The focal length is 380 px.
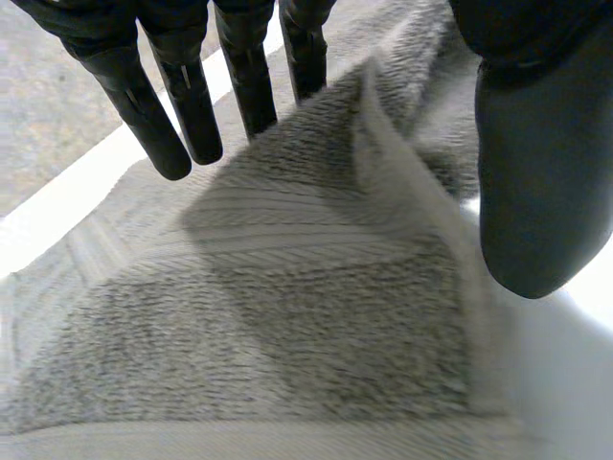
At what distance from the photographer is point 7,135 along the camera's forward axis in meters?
0.550

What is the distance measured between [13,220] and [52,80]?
21.4 cm

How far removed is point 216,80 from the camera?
503 mm

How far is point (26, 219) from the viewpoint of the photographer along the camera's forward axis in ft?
1.729

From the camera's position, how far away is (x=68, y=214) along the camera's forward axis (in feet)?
1.542

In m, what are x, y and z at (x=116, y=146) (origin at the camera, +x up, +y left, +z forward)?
(0.129, 0.283, 0.555)

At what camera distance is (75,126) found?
0.586 meters

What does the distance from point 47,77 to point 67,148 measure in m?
0.104

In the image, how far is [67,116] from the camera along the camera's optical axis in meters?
0.576

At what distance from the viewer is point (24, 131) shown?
1.829ft

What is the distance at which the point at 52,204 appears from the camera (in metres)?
0.521

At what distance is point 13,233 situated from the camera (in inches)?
20.01

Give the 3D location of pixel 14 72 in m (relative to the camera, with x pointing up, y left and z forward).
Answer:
(0.228, 0.414, 0.528)

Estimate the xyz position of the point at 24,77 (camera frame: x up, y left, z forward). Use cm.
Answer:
(22.4, 40.5, 53.4)
